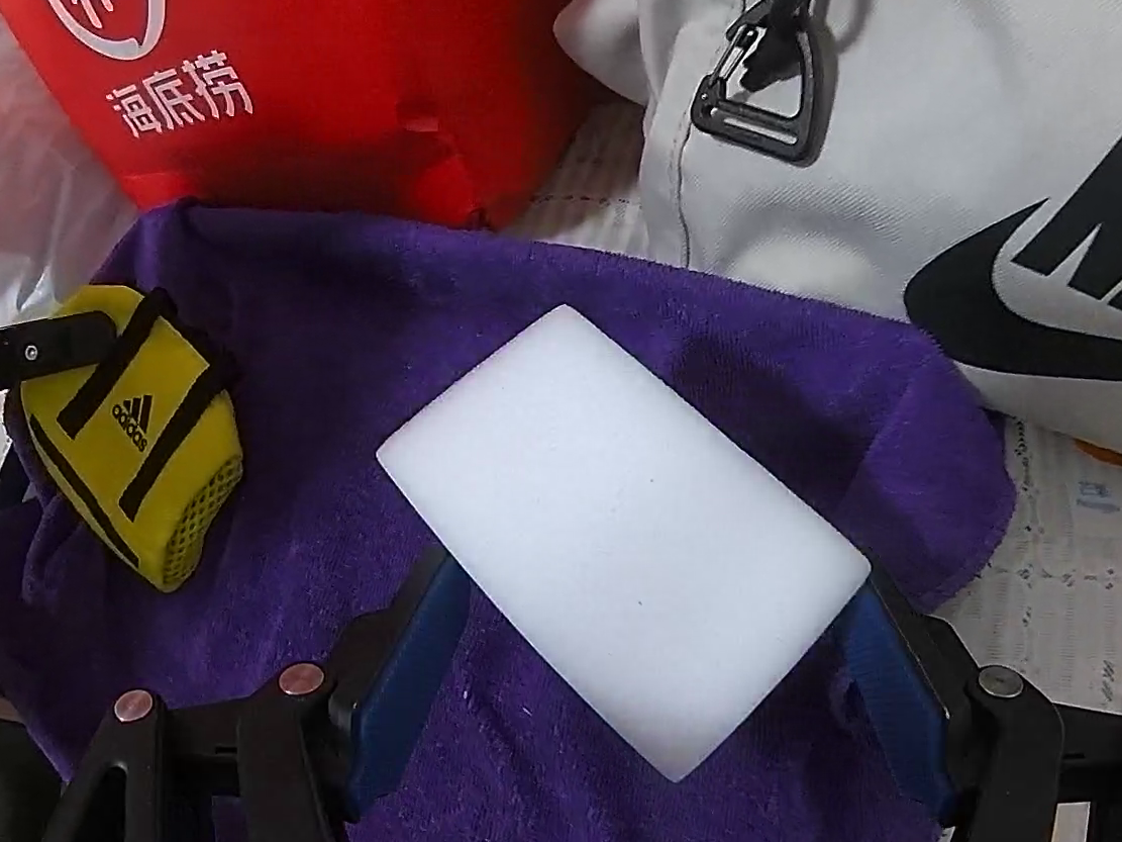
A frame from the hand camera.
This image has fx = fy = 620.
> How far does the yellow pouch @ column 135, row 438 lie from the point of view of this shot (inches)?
6.4 inches
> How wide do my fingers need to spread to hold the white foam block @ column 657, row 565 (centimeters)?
4.9 centimeters
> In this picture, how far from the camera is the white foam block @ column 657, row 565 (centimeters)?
9.9 centimeters
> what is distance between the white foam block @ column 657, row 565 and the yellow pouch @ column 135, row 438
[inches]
7.6 inches
